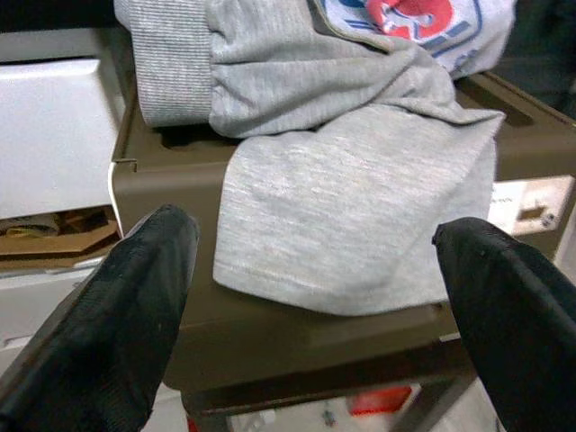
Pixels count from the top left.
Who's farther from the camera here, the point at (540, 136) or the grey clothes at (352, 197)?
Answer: the point at (540, 136)
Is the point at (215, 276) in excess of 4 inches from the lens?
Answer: yes
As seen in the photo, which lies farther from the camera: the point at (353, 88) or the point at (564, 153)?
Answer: the point at (564, 153)
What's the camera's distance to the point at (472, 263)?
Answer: approximately 3.3 inches
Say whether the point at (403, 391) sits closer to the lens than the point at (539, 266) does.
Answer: no
